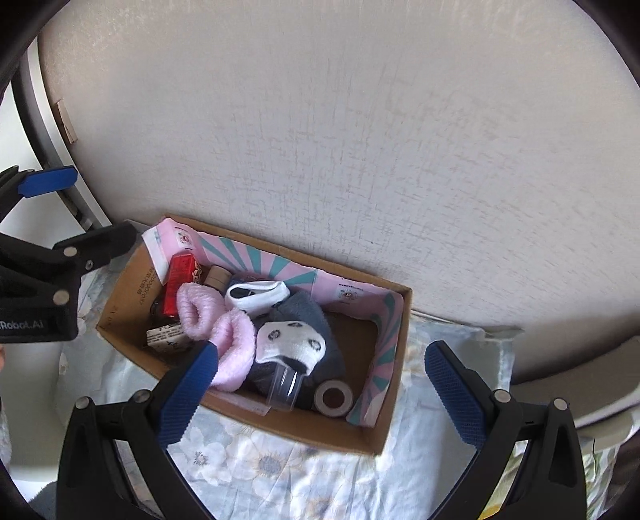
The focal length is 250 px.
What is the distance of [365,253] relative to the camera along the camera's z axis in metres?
0.228

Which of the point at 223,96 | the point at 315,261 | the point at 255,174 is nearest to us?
the point at 223,96

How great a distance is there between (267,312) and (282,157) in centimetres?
17.1

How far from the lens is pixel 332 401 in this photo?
251mm

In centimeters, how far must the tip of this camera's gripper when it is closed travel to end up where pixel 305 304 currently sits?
14.6

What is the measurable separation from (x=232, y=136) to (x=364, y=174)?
106 mm

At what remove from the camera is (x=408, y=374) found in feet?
0.975

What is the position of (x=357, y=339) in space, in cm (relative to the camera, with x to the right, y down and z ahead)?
(5.4, 9.1, 31.0)

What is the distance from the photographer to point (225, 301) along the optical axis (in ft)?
0.827

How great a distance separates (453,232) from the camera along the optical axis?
0.170m

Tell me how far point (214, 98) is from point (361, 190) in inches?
5.22

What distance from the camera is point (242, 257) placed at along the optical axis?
27.4cm

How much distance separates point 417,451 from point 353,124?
0.367m

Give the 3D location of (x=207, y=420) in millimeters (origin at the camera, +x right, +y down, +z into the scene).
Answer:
(-135, 188, 245)

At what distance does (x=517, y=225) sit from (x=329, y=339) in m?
0.220

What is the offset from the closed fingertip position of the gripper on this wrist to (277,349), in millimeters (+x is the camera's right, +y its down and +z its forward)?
(-36, 36, 85)

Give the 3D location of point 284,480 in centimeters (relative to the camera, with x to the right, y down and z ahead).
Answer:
(-3.8, 25.9, 21.9)

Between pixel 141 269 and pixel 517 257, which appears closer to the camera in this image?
pixel 517 257

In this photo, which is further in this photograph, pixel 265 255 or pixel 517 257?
pixel 265 255

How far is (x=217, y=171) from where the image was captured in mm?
198

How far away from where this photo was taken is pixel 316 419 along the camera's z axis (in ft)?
0.732

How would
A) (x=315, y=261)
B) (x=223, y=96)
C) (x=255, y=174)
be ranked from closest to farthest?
(x=223, y=96)
(x=255, y=174)
(x=315, y=261)

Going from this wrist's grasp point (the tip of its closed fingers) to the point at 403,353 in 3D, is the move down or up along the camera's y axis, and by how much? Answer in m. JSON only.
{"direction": "down", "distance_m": 0.042}

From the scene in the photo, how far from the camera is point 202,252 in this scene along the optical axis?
291 millimetres

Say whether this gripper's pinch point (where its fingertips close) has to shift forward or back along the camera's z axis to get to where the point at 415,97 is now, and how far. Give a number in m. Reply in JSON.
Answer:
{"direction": "back", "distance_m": 0.024}

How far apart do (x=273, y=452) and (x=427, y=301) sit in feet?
0.835

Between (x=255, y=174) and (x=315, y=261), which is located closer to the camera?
(x=255, y=174)
